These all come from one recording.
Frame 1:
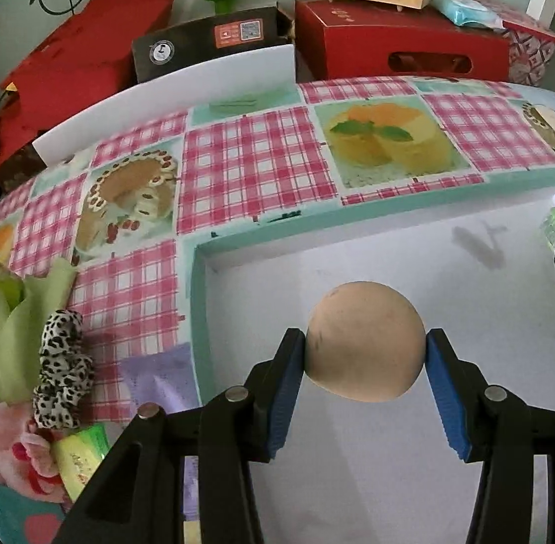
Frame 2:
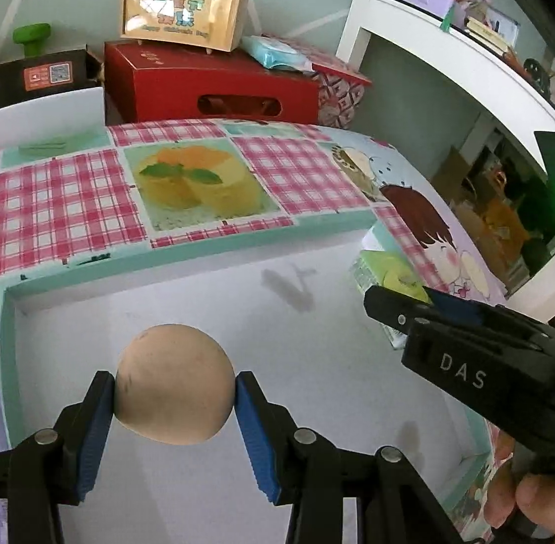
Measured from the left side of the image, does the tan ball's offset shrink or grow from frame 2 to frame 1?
Grow.
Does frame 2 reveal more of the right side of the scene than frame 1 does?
Yes.
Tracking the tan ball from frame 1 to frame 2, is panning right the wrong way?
Yes.
